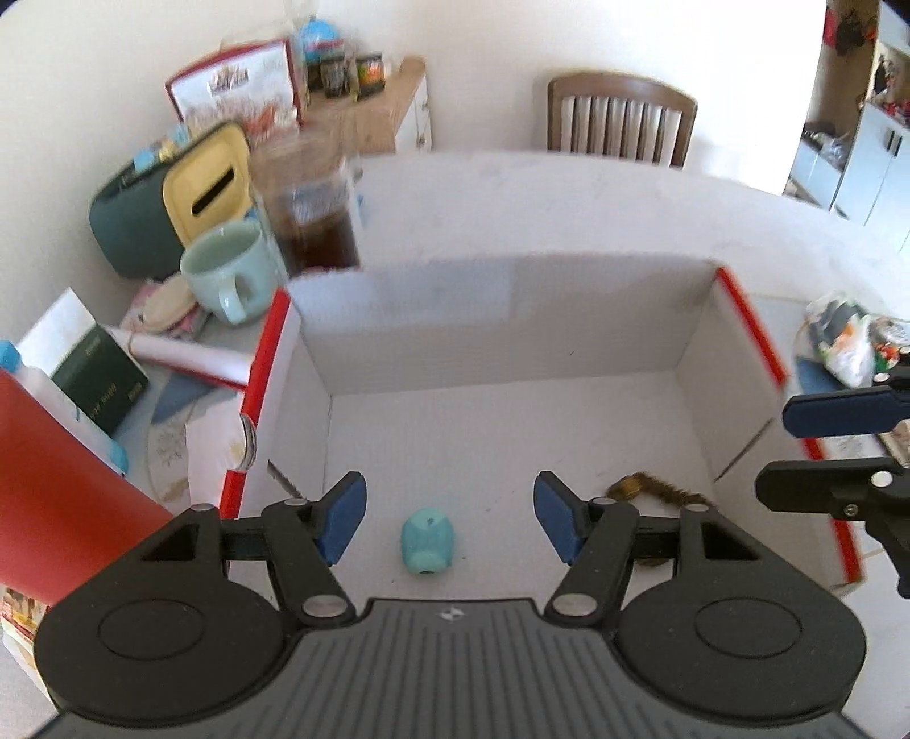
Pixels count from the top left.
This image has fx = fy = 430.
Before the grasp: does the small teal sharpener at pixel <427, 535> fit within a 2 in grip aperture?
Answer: Yes
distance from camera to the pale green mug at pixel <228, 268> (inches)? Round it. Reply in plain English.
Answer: Close to 12 in.
